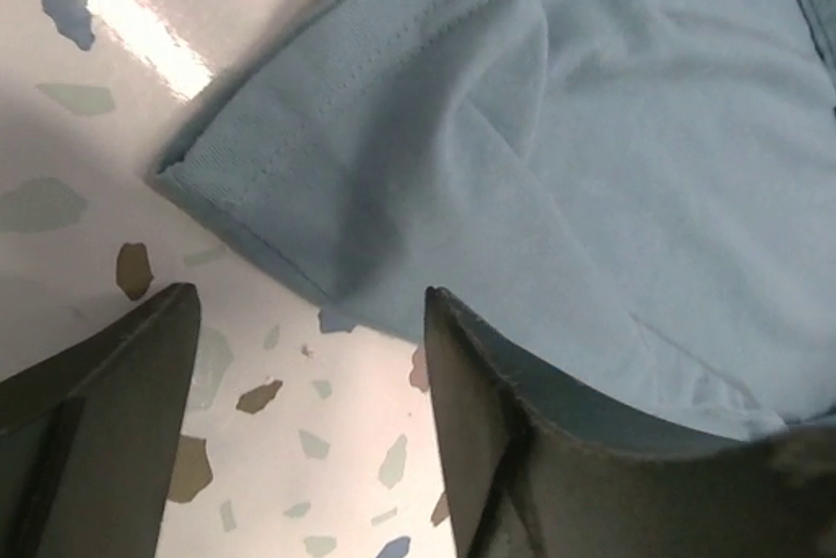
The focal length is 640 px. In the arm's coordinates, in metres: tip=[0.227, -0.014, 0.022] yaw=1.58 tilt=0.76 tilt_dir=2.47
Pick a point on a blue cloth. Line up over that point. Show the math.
Blue cloth: at (558, 104)
Spot straight below the gripper: (277, 275)
Offset right in the picture ≈ 0.099 m
Offset up in the picture ≈ 0.037 m
Picture right, in the arm's axes = (cos(yaw), sin(yaw)) = (cos(1.58), sin(1.58)) = (-0.009, 1.000)
Picture up, in the arm's axes = (-sin(yaw), cos(yaw)) = (-1.000, -0.009)
Move = offset right × picture right + offset up × picture up = 0.099 × (-0.009, 1.000) + 0.037 × (-1.000, -0.009) = (-0.038, 0.099) m
Target = tip + move = (0.227, -0.014) + (-0.038, 0.099) = (0.189, 0.085) m
Length of the move = √((-0.038)² + 0.099²) = 0.106 m
Lined up before the move (within 0.02 m)? 0.106 ≥ 0.02, so no
